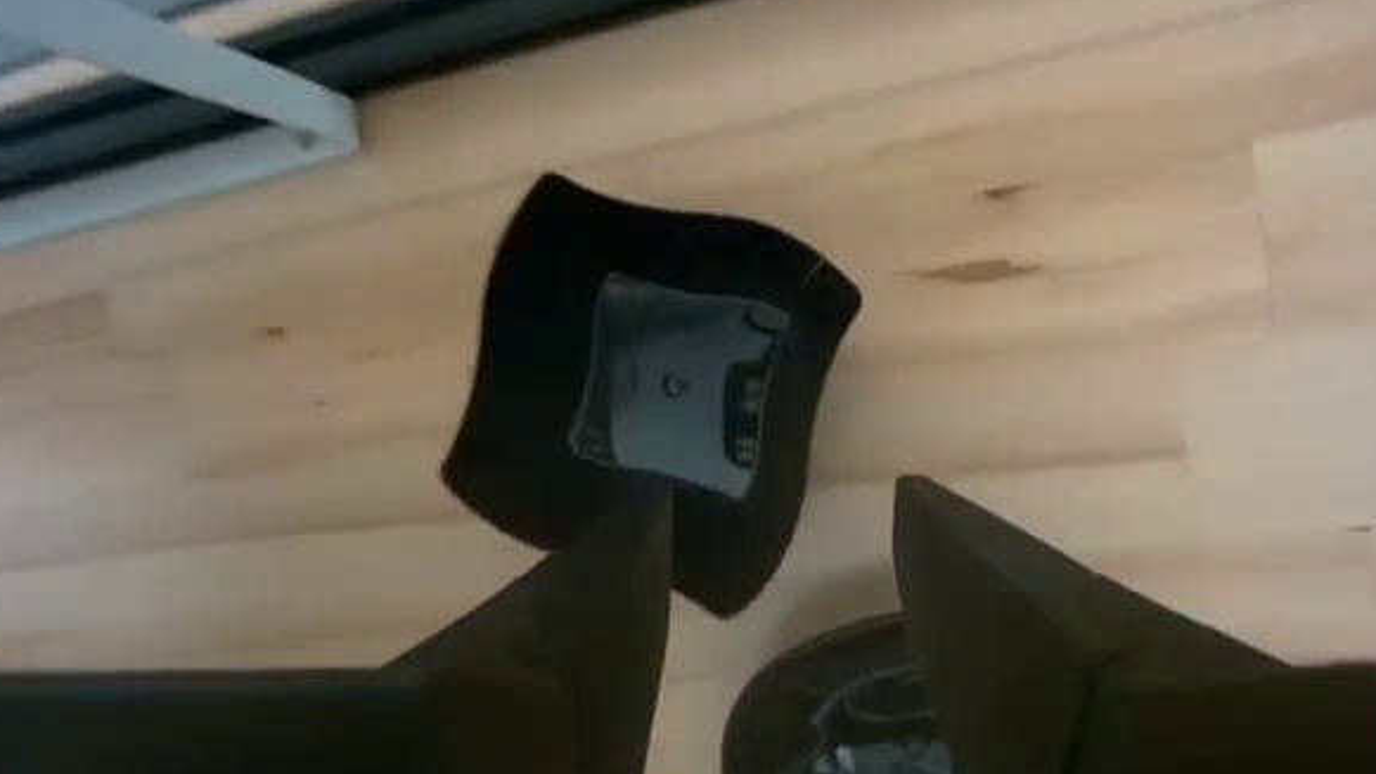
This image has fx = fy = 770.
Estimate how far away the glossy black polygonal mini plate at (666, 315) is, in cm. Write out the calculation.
Real size ≈ 8.5 cm
Opposite edges: (482, 343), (809, 439)
Size in the image = √((809 - 482)² + (439 - 343)²) = 341 px
Distance = focal length · real size / size in the image = 770 · 8.5 / 341 = 19.2 cm
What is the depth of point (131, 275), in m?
0.255
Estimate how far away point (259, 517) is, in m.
0.249
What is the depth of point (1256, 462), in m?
0.180
